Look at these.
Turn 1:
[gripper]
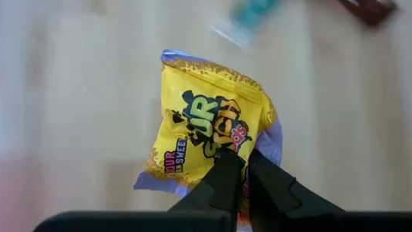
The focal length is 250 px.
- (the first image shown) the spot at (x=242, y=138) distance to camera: 9.8 centimetres.
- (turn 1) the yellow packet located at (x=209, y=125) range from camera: 10.3 centimetres.
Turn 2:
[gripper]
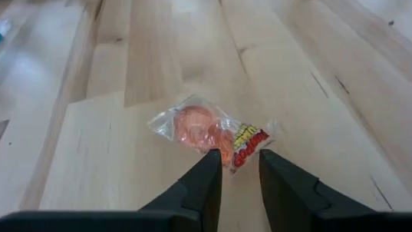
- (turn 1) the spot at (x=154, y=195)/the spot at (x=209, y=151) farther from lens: The spot at (x=154, y=195).
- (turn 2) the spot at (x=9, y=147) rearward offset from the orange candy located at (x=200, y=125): 3.3 centimetres.
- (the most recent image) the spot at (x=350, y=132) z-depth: 12.7 centimetres.
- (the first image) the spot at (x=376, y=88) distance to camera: 20.1 centimetres.
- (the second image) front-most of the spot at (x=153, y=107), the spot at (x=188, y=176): The spot at (x=188, y=176).
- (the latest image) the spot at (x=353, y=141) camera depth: 12.3 centimetres.
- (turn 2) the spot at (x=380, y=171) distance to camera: 11.1 centimetres.
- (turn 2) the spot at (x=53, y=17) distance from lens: 29.7 centimetres.
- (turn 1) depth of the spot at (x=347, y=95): 20.2 centimetres.
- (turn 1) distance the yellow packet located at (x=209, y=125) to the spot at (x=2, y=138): 20.4 centimetres.
